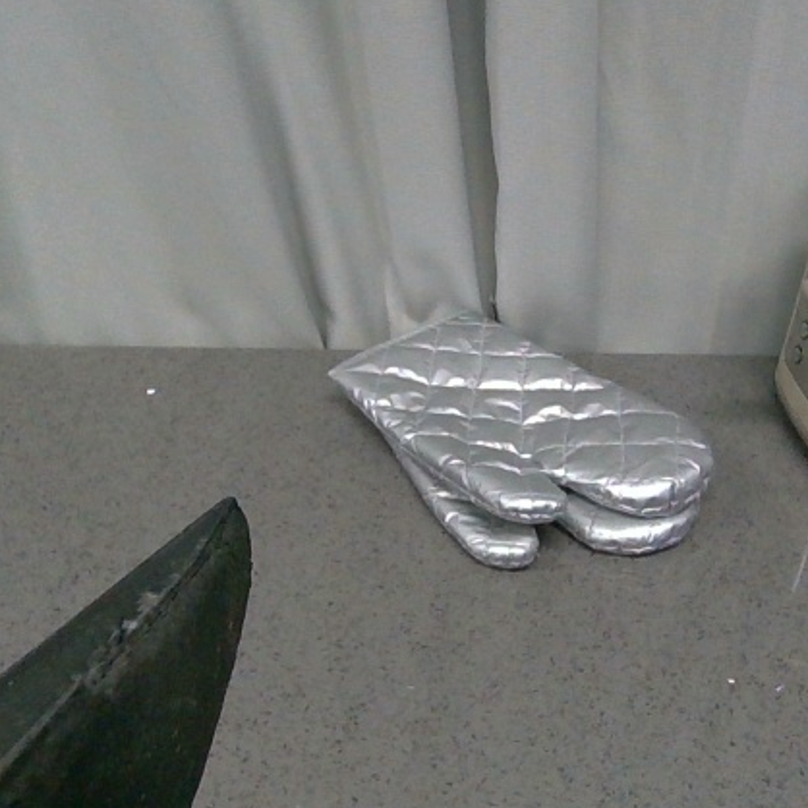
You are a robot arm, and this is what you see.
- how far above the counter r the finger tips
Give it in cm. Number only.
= 28.0
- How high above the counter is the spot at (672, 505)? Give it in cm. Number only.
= 3.4
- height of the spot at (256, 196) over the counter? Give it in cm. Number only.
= 14.5
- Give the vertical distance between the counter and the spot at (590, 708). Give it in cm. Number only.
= 0.0
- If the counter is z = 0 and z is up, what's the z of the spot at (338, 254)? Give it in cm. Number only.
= 9.1
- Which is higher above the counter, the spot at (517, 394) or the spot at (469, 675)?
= spot at (517, 394)
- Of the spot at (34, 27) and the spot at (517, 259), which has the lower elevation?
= spot at (517, 259)
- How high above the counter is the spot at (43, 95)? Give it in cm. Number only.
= 22.0
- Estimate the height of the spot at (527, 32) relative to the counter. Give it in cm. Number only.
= 27.3
